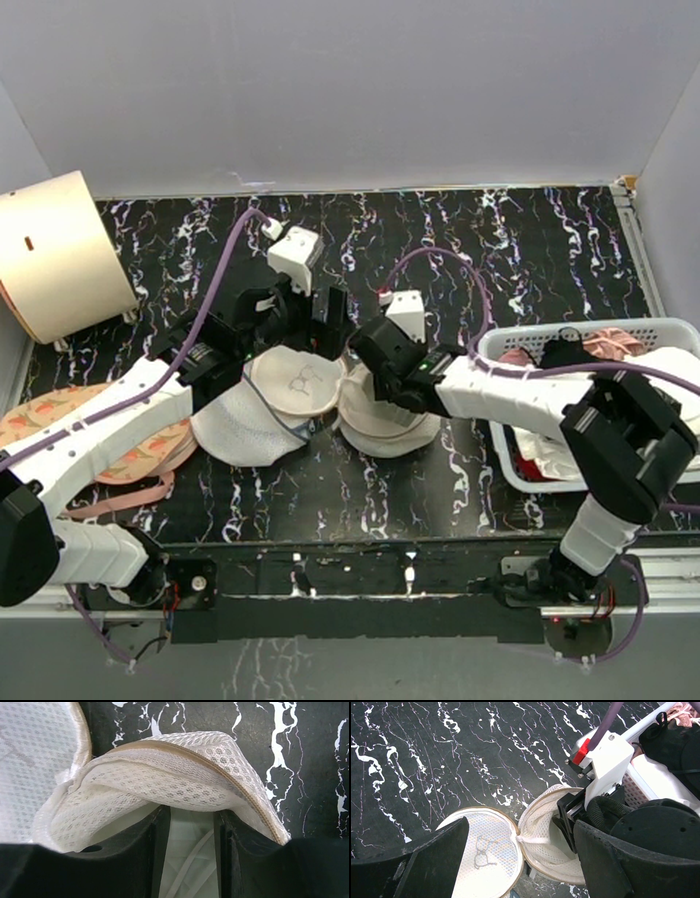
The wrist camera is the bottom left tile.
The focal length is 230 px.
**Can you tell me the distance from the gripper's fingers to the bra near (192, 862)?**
About 60 mm from the bra near (192, 862).

